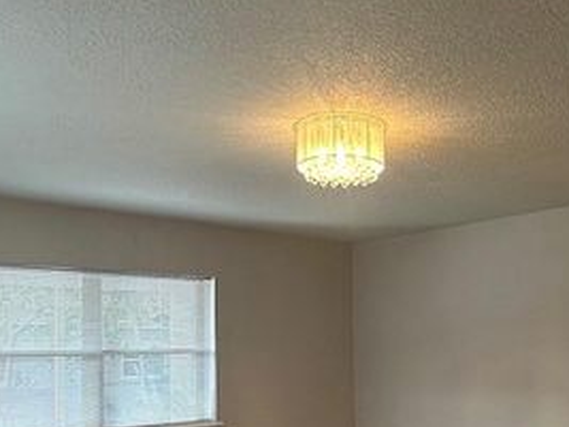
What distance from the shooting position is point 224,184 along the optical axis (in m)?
4.48

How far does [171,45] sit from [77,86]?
60 centimetres

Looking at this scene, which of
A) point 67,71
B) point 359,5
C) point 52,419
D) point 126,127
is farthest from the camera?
point 52,419

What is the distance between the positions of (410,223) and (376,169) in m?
2.90

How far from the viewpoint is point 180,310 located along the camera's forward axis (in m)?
5.74

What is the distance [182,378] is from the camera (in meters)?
5.65

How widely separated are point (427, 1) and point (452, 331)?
13.5 feet

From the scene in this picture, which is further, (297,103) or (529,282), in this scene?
(529,282)

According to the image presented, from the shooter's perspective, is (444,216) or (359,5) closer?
(359,5)

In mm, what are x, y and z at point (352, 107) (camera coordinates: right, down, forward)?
(311, -446, 2995)

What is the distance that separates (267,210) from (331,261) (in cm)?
162

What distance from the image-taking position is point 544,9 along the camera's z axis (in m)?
2.12

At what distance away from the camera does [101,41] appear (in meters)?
2.53

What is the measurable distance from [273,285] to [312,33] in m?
4.08

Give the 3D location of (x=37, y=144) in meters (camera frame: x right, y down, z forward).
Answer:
(-1.22, -0.32, 3.76)

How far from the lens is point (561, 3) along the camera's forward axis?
207 centimetres

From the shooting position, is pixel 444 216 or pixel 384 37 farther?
pixel 444 216

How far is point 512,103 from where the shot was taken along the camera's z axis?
2912 mm

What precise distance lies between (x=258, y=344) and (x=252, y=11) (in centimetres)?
420

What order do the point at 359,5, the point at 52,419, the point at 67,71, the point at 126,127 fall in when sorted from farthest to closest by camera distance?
the point at 52,419 > the point at 126,127 > the point at 67,71 > the point at 359,5

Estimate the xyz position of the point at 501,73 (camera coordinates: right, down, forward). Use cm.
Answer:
(85, -54, 261)

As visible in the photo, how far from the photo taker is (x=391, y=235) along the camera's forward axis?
6.36 m

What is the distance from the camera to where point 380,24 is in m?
2.27
